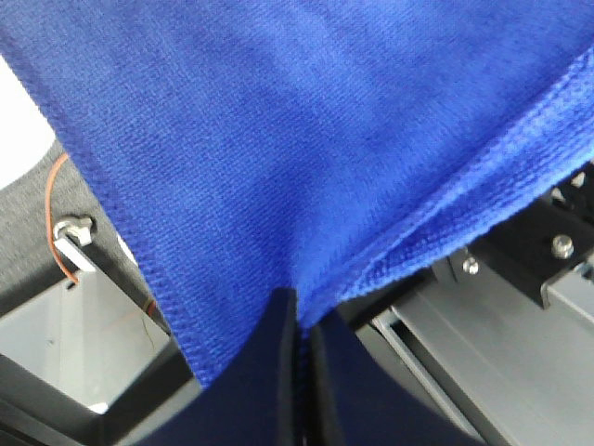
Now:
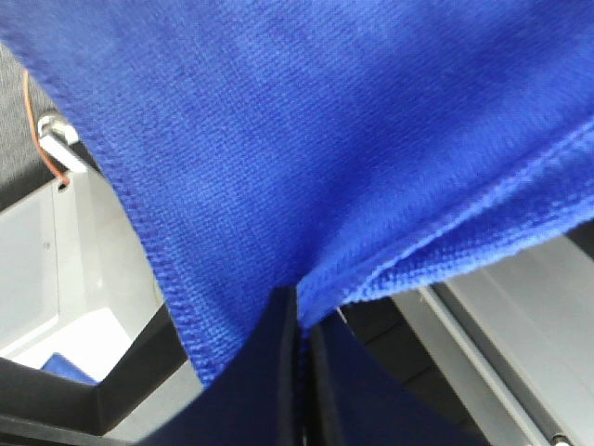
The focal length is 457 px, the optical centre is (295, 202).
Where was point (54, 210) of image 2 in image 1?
[61, 308]
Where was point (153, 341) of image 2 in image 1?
[153, 372]
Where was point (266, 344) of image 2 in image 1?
on the gripper
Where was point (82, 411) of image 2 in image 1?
[88, 427]
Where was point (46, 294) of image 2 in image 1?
hidden
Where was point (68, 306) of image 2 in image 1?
hidden
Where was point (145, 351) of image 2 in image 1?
[145, 381]
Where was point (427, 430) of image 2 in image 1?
on the gripper
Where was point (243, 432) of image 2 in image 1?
on the gripper
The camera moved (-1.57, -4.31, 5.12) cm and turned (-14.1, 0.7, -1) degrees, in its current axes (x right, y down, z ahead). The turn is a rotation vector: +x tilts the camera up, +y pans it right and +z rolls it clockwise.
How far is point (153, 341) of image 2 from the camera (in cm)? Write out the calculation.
Same point in image 1: (153, 372)
Lens distortion: small
With the camera's turn undone = (153, 372) rotated by (14.1, -0.7, 1) degrees = (153, 251)
Shift in y = 251 − 341 = -90 px
Pixels from centre = 251 − 202 = 49 px
Depth = (focal length × move down − pixels from centre × move ahead) ÷ shift = (457 × (-4.31) − 49 × 5.12) ÷ (-90) = (-1969.67 − 250.88) ÷ (-90) = -2220.55 ÷ (-90) = 24.7 cm
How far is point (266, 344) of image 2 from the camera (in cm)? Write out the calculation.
Same point in image 1: it moves with the camera, so can't triangulate
Depth by eye ≈ 8.9 cm
